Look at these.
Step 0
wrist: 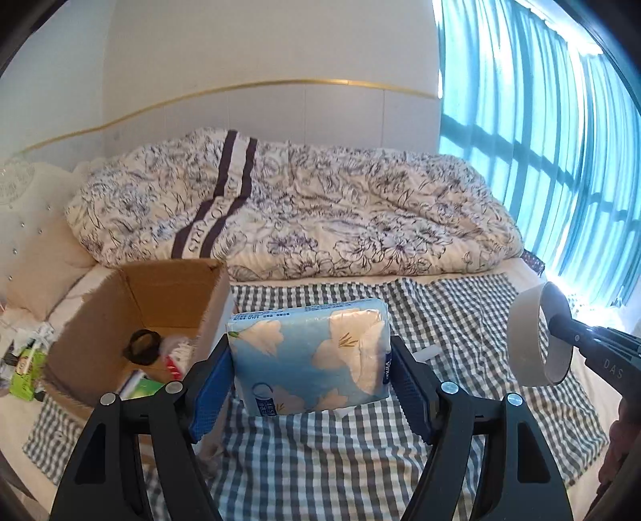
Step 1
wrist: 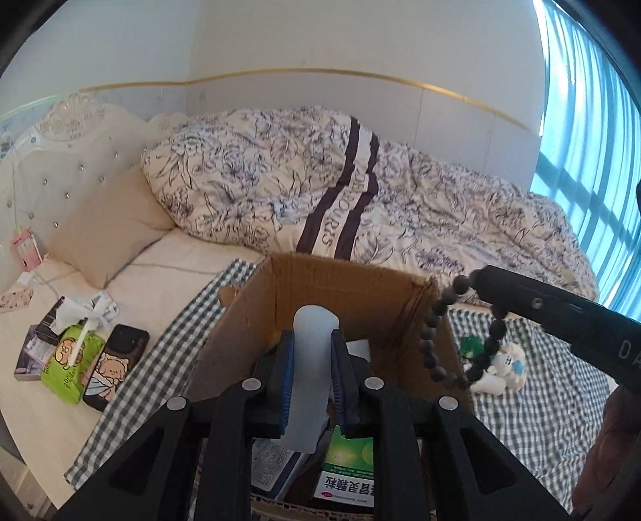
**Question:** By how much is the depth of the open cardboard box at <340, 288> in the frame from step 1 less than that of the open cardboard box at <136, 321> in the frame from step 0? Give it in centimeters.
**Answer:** 6.3 cm

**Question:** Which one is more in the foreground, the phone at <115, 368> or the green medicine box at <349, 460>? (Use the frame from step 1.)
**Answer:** The green medicine box

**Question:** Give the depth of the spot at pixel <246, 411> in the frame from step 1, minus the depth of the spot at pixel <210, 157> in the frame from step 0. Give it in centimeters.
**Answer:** -66.7 cm

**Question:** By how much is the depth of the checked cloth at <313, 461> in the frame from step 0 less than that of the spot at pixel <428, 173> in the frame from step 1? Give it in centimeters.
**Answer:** 51.0 cm

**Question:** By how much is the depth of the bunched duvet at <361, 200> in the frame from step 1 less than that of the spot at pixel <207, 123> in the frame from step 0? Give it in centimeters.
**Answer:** 37.2 cm

